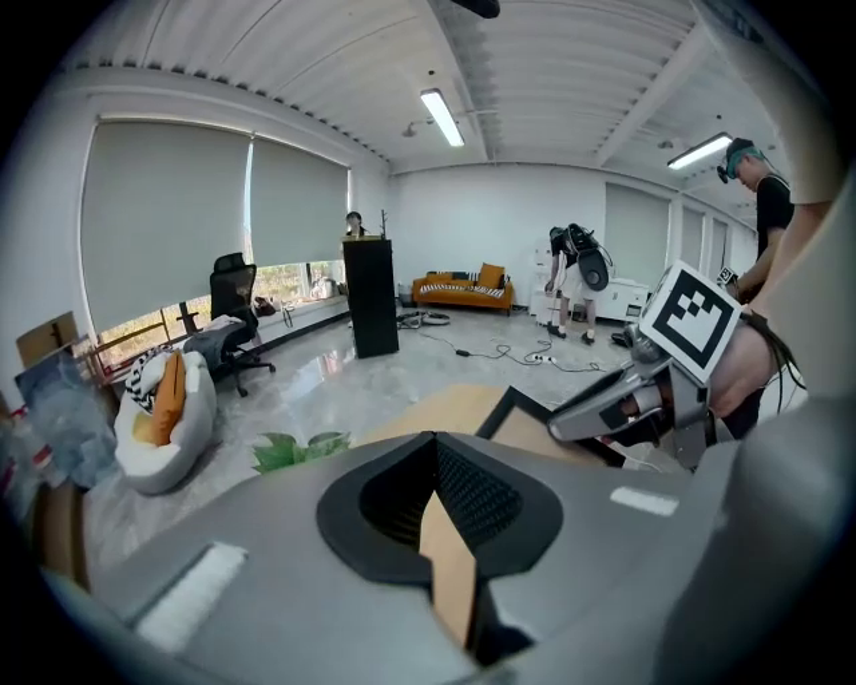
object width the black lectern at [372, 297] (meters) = 0.39
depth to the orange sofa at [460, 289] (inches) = 130
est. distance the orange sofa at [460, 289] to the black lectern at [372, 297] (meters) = 1.99
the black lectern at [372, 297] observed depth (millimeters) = 1646
